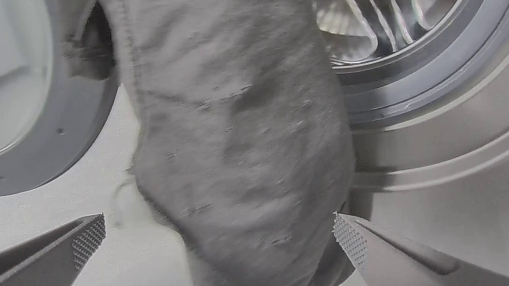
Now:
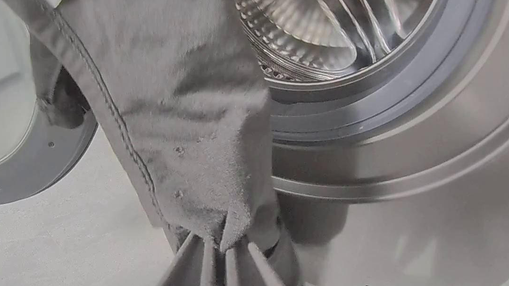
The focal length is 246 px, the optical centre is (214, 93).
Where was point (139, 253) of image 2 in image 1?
[149, 248]
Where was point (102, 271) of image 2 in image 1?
[109, 267]
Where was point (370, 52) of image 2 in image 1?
[391, 41]
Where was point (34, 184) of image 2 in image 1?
[41, 174]
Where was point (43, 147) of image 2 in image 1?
[51, 135]
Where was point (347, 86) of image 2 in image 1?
[381, 69]
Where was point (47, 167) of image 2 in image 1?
[55, 156]
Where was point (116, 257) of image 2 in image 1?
[124, 253]
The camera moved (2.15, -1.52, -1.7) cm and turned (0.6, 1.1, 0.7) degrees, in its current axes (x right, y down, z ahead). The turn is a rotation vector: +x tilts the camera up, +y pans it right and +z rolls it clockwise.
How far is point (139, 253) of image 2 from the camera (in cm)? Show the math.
Match in image 1: (149, 248)
Lens distortion: too large to triangulate
Estimated depth ≈ 44.6 cm
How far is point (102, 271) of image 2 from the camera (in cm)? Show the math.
Match in image 1: (109, 267)
Lens distortion: too large to triangulate
Estimated depth ≈ 41.3 cm
